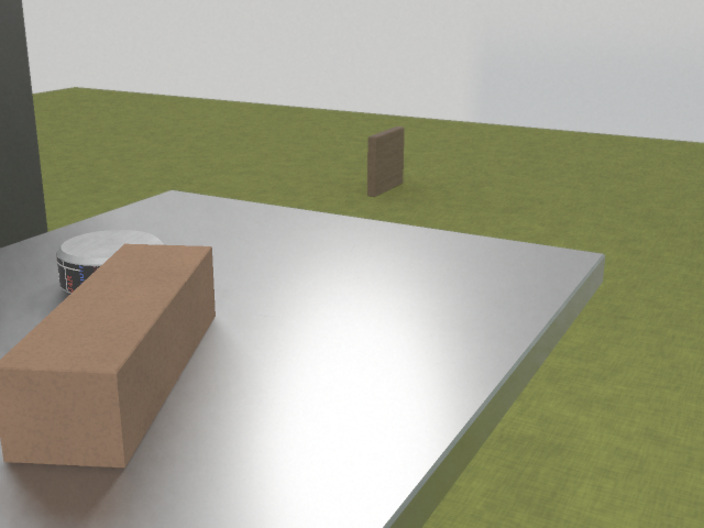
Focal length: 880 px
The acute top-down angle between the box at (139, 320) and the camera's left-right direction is 85 degrees.
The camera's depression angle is 19 degrees.
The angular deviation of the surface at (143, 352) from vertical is 0 degrees.
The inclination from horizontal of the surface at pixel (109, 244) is 0 degrees.
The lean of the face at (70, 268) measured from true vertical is 0 degrees.
